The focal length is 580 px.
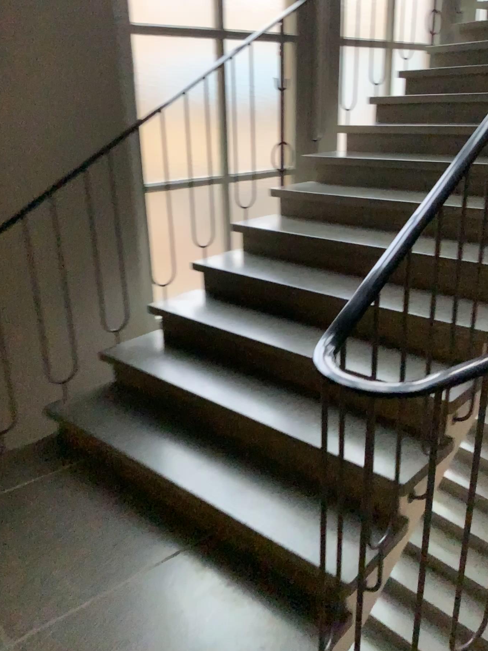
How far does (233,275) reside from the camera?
2.91m

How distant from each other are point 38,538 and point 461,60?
13.0ft

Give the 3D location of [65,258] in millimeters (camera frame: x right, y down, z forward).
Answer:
(-909, -340, 2938)

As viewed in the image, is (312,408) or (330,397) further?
(312,408)

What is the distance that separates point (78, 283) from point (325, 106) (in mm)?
2054

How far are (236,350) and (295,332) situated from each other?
294 millimetres

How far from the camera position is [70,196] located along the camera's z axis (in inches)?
114

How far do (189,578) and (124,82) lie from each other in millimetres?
2344

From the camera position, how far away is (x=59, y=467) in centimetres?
243

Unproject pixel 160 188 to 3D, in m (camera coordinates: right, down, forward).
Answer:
(-0.49, -0.80, 3.34)

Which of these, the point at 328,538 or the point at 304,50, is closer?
the point at 328,538

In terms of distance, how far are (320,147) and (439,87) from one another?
2.84ft

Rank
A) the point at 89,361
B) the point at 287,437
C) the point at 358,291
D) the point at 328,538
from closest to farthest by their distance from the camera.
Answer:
the point at 358,291
the point at 328,538
the point at 287,437
the point at 89,361

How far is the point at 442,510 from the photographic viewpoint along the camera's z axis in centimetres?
137

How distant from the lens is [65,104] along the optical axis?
2.73m

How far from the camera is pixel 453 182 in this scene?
4.84 ft

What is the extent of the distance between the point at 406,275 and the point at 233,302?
3.36 feet

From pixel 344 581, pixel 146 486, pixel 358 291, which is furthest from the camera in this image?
pixel 146 486

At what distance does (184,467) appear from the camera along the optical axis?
2156 millimetres

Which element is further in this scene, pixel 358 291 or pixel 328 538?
pixel 328 538

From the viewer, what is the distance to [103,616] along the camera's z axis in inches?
67.1

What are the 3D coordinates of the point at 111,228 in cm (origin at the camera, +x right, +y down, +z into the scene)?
(-70, -51, 304)

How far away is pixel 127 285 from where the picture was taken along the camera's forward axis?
3.22 metres
